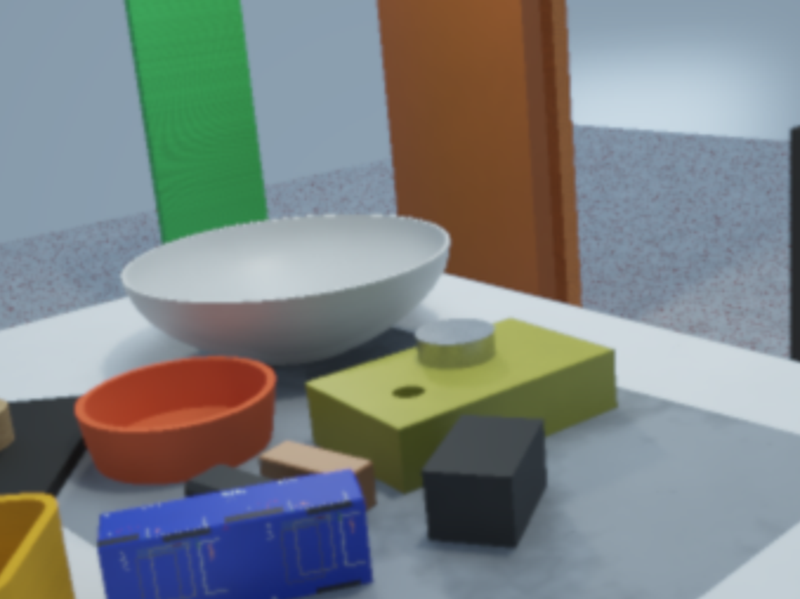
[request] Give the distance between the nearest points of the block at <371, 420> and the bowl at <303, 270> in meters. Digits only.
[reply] 0.05
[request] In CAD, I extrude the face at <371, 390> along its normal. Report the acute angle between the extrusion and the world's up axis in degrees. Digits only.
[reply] 0
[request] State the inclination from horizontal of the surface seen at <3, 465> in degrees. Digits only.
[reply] 0
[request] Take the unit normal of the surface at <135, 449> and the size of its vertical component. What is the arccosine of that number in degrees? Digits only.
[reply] 82
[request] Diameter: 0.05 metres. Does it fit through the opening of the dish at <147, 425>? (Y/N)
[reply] Y
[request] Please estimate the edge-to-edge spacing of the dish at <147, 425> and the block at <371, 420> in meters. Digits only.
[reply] 0.02
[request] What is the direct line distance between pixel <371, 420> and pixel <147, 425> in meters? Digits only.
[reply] 0.15
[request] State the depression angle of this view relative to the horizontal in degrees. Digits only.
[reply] 17
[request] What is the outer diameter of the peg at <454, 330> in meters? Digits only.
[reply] 0.04
